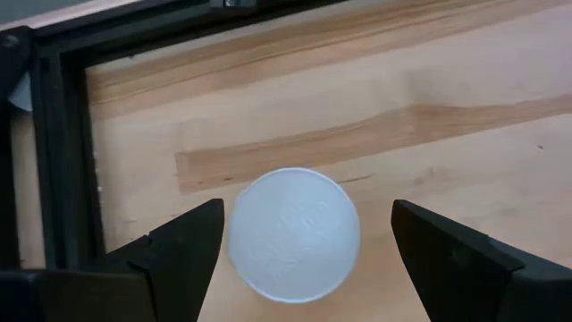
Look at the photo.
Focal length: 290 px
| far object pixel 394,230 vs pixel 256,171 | Pixel 256,171 |
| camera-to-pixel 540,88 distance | 162 mm |
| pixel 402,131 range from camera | 167 mm |
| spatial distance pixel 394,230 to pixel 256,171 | 90 mm |
